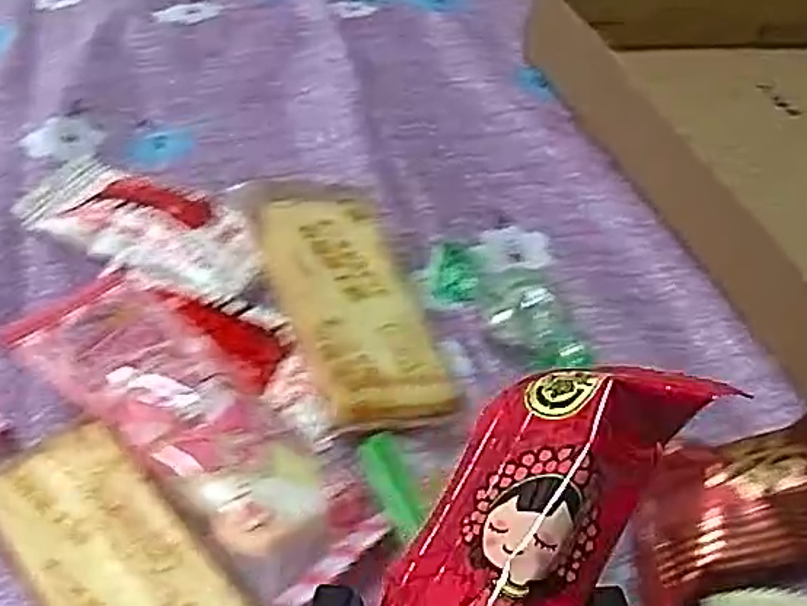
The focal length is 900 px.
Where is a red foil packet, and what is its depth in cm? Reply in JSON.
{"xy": [488, 592], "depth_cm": 10.7}
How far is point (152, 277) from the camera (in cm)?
22.4
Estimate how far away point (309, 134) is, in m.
0.288
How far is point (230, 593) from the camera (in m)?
0.172
